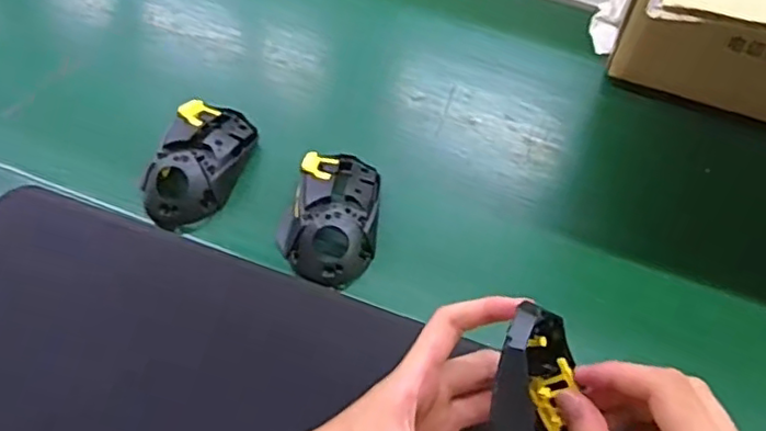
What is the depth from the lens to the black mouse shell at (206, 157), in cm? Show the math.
Edges: (226, 107), (163, 229)
True span across the line of sight ≈ 10.9 cm
Span in pixels = √((226 - 163)² + (229 - 107)²) = 137 px
Focal length ≈ 660 px
Distance = focal length × true span / span in pixels = 660 × 10.9 / 137 = 52.5 cm
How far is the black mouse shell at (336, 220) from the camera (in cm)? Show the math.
Edges: (334, 154), (334, 289)
True span across the line of sight ≈ 10.3 cm
Span in pixels = 289 - 154 = 135 px
Distance = focal length × true span / span in pixels = 660 × 10.3 / 135 = 50.4 cm
